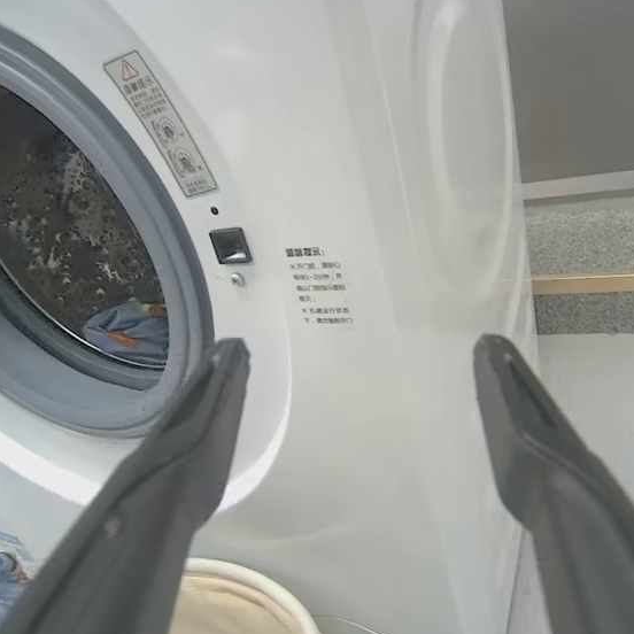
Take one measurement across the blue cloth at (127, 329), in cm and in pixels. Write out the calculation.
True size ≈ 5.6 cm
Opposite edges: (122, 357), (134, 299)
Apparent size = √((134 − 122)² + (357 − 299)²) = 59 px
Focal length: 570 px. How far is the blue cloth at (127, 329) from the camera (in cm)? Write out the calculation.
Depth = focal length × true size ÷ apparent size = 570 × 5.6 ÷ 59 = 54.1 cm
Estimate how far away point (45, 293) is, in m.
0.56
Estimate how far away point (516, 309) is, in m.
0.65
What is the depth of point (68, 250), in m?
0.55
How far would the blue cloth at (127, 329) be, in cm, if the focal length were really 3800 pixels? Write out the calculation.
Depth = focal length × true size ÷ apparent size = 3800 × 5.6 ÷ 59 = 360.7 cm
